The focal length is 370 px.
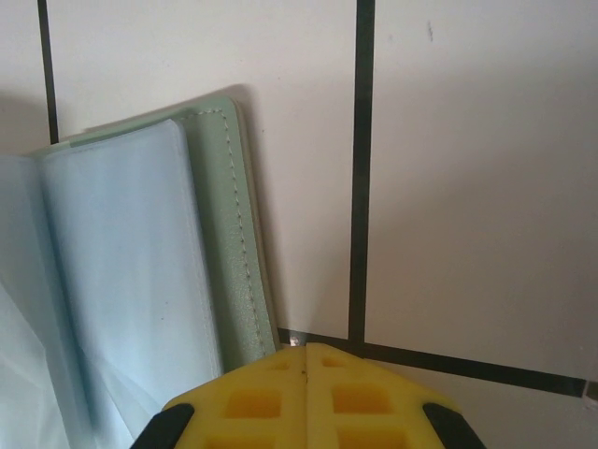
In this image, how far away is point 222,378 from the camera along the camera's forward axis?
0.073 meters

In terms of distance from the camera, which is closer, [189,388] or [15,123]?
[189,388]

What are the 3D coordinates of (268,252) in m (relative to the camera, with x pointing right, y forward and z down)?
(-0.008, 0.093, 0.006)

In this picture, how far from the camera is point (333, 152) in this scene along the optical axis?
0.084 m

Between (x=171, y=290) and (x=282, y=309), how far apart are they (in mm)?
30

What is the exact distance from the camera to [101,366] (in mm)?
113

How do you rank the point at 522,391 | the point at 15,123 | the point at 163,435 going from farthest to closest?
the point at 15,123, the point at 522,391, the point at 163,435

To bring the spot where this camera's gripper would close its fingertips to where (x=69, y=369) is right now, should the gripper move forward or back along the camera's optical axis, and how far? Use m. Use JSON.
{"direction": "forward", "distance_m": 0.021}

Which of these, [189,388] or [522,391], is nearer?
[522,391]

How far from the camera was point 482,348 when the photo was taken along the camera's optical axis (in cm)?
7.8

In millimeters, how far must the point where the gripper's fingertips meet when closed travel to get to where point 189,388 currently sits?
35

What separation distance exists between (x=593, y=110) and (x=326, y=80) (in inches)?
2.01

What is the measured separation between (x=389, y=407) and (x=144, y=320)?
0.071m

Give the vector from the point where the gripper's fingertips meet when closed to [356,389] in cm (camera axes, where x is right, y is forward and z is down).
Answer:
(0.9, -2.3, -0.4)

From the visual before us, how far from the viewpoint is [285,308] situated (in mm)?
94

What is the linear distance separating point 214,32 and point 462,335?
9.2 centimetres

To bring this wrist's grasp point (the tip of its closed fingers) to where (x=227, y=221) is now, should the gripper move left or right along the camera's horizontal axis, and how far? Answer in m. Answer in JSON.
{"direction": "left", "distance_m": 0.020}

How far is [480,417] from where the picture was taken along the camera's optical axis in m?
0.080

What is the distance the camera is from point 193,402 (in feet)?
0.212

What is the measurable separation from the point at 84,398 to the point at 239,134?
99mm

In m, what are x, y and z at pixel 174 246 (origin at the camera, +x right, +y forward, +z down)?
(-0.032, 0.095, 0.005)

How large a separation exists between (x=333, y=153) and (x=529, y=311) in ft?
0.171

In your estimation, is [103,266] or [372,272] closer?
[372,272]

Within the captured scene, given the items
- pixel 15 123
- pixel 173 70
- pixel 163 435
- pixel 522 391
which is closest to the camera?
pixel 163 435

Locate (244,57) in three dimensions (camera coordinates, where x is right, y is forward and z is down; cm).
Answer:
(-1.3, 8.9, -4.1)

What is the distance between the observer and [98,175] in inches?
4.03

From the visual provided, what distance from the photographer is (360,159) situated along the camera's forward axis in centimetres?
8.2
